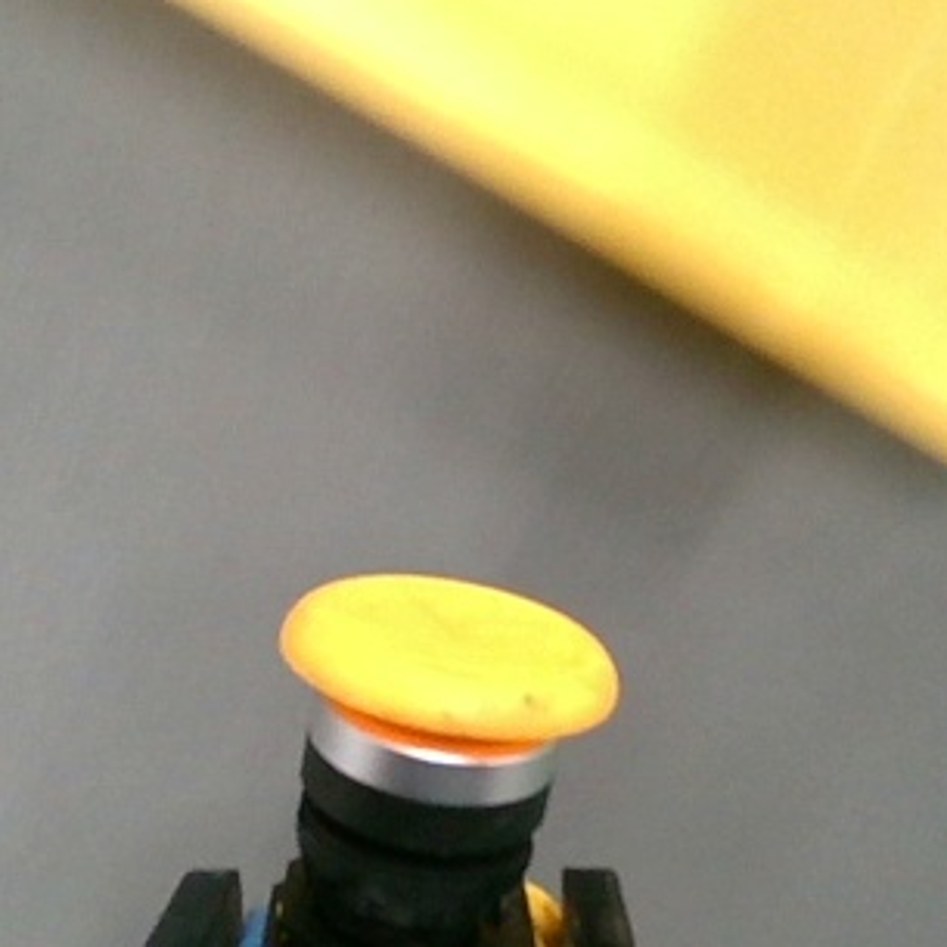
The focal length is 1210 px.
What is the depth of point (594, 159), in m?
0.233
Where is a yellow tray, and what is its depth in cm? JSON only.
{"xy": [929, 76], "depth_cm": 25.8}
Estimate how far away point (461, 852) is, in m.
0.128
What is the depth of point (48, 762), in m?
0.264
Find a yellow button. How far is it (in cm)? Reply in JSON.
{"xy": [433, 656], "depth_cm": 13.0}
